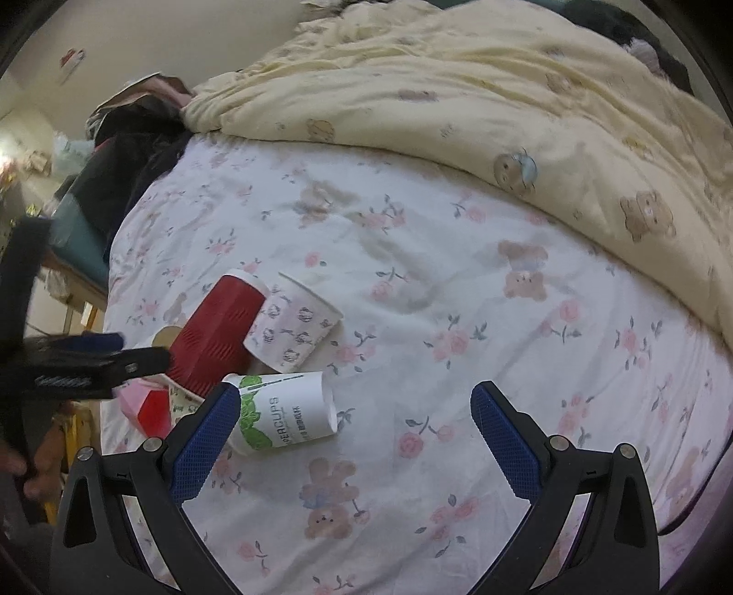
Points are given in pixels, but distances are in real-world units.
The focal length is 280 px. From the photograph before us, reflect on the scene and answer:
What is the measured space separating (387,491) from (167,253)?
0.47 m

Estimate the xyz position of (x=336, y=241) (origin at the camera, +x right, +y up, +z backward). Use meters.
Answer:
(-0.021, 0.071, -0.315)

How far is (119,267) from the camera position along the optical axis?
42.9 centimetres

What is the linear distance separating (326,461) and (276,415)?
67 millimetres

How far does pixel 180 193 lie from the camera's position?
48.0 cm

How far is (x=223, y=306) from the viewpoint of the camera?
0.25 meters

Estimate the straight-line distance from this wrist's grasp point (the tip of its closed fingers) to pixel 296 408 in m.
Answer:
0.08

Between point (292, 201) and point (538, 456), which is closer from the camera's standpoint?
point (538, 456)

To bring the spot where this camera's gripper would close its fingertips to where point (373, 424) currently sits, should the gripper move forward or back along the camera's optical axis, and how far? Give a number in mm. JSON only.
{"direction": "forward", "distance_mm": 89}

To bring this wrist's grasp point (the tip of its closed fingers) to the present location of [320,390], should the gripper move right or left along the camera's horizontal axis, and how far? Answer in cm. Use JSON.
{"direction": "left", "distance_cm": 2.6}

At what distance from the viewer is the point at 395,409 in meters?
0.22

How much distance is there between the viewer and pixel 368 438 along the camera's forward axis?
213mm

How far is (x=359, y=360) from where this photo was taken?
247 mm

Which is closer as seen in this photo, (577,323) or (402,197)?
(577,323)

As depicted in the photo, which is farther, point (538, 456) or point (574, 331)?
point (574, 331)

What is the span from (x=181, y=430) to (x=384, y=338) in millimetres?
195

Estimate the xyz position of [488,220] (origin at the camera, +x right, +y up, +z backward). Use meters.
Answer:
(0.135, 0.085, -0.254)

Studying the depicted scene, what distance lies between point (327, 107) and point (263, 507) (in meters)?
0.50

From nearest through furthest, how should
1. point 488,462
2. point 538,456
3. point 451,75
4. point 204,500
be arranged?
1. point 538,456
2. point 488,462
3. point 204,500
4. point 451,75

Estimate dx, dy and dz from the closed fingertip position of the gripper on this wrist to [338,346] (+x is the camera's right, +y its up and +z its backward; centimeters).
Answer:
(-1.6, -0.2, -12.9)

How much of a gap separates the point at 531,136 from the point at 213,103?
75.1cm

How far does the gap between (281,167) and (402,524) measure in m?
0.49

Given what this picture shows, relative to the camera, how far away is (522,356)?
195mm

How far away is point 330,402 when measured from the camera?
224mm

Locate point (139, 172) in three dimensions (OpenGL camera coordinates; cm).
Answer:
(-71.4, 43.7, -65.0)

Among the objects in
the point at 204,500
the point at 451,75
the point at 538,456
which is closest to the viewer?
the point at 538,456

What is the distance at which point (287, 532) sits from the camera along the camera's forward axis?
7.26 inches
